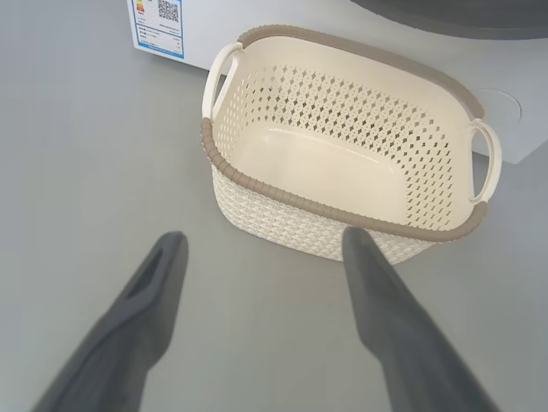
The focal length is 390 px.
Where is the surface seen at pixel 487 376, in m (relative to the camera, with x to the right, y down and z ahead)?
(0.215, 0.171, 0.402)

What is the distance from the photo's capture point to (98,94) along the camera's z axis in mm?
473

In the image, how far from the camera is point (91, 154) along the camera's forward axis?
0.436 metres

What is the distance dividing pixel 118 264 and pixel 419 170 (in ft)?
1.166

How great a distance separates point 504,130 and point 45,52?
0.597 meters

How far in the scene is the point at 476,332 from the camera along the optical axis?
42.2 cm

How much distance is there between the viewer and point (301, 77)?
44.6 centimetres

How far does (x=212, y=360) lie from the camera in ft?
1.195

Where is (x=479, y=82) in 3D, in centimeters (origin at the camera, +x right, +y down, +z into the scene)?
(23.1, -13.9, 42.5)

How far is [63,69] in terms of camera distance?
0.479m

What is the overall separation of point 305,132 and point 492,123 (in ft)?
0.764

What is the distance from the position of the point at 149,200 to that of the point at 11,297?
0.500 ft

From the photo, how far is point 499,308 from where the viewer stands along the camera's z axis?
44.0 cm

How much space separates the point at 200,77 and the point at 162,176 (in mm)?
161

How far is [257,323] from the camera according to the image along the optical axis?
0.387 m

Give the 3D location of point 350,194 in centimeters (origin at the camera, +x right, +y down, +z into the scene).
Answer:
(9.4, -1.5, 48.1)

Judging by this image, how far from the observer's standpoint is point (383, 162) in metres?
0.510

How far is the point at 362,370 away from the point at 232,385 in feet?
0.404
